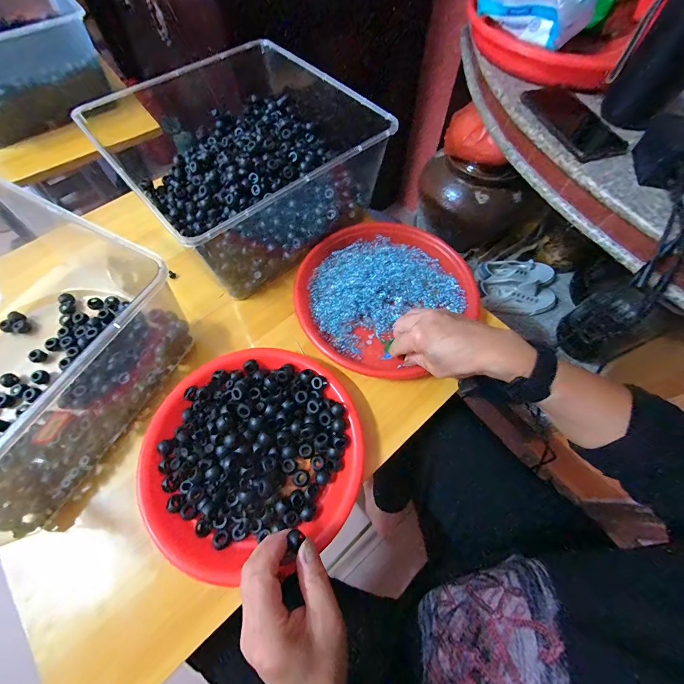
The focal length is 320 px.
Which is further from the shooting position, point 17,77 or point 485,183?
point 485,183

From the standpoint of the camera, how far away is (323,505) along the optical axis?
0.326m

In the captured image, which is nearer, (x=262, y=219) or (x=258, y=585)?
(x=258, y=585)

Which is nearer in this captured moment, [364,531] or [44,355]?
[44,355]

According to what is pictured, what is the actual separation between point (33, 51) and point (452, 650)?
38.75 inches

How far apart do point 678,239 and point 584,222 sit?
0.110 m

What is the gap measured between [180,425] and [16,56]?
2.323ft

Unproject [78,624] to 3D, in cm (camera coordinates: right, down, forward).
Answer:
(-26.0, 27.9, 31.2)

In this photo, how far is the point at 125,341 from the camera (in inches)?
15.93

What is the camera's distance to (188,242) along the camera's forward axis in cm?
30.9

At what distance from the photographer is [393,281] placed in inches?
17.25

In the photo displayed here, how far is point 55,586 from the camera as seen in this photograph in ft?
1.063

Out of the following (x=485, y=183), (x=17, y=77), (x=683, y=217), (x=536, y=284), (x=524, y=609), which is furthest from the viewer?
(x=536, y=284)

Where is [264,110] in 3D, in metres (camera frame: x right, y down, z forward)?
(-0.126, -0.376, 0.513)

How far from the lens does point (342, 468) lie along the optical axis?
1.121ft

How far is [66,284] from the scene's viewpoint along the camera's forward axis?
45.2 cm

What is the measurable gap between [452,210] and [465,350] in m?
0.719

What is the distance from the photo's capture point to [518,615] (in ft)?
0.655

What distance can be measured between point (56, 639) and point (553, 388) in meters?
0.523

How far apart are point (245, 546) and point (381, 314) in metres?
0.303

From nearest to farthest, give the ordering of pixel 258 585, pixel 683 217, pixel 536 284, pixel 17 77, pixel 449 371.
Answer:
pixel 258 585, pixel 449 371, pixel 683 217, pixel 17 77, pixel 536 284

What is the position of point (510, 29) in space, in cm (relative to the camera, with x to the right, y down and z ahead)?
(27.2, -50.4, 51.0)

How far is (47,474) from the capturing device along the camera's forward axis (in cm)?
32.3
